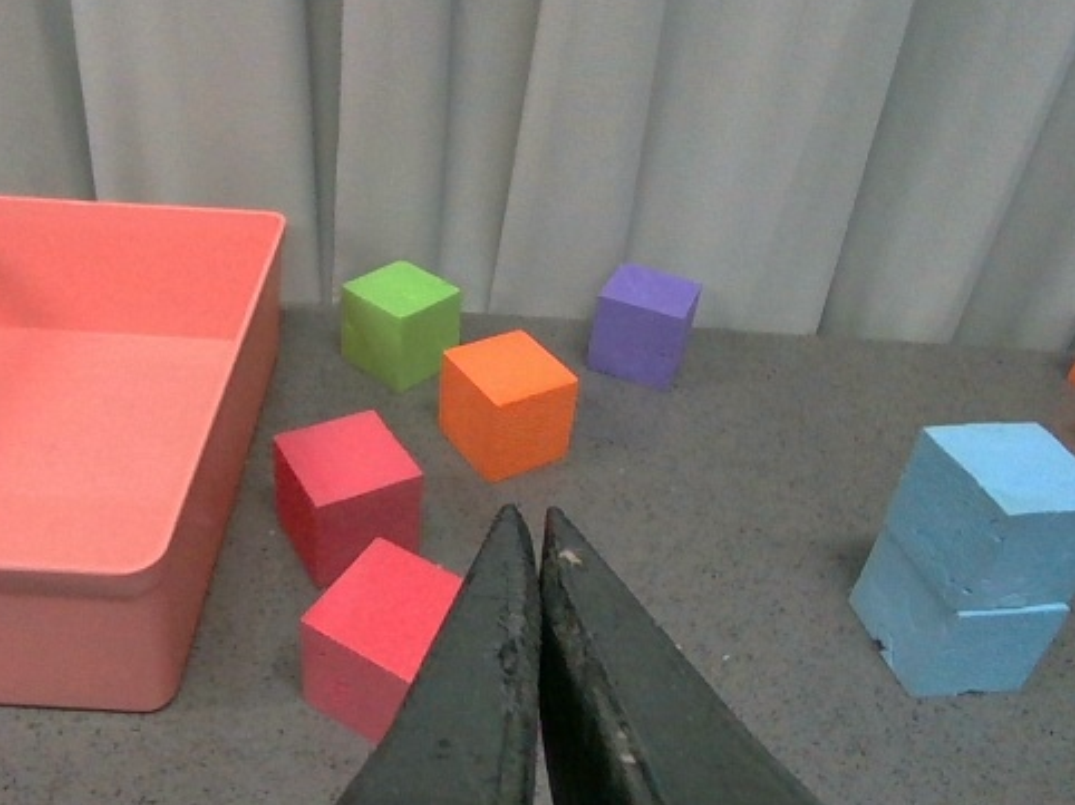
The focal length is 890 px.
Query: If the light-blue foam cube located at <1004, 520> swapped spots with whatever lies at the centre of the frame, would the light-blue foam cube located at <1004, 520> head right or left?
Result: left
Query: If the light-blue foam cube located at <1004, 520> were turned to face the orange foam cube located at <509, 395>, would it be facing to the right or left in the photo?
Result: left
